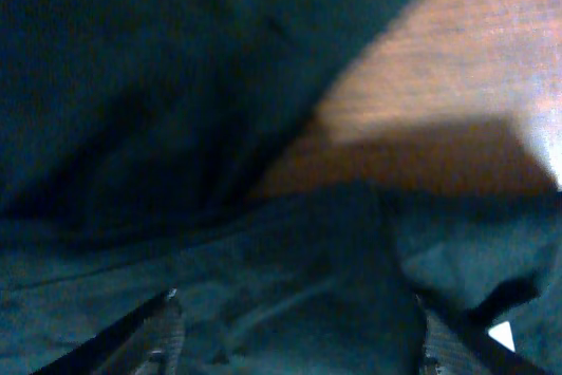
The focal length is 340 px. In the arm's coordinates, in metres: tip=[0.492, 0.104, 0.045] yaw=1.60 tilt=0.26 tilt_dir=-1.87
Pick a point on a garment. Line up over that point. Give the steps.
Garment: at (139, 95)
Spot straight below the gripper: (317, 242)
Error right in the picture ≈ -0.072 m
Error up in the picture ≈ 0.052 m
Picture right, in the arm's axes = (cos(yaw), sin(yaw)) = (cos(1.60), sin(1.60)) = (-0.029, 1.000)
Picture up, in the arm's axes = (-sin(yaw), cos(yaw)) = (-1.000, -0.029)
Move = error right * picture right + error up * picture up = -0.072 * (-0.029, 1.000) + 0.052 * (-1.000, -0.029) = (-0.050, -0.074) m
Target = tip + move = (0.492, 0.104) + (-0.050, -0.074) = (0.442, 0.030) m
Distance to move = sqrt((-0.050)^2 + (-0.074)^2) = 0.089 m
Lined up to begin with (within 0.02 m)? 0.089 >= 0.02, so no
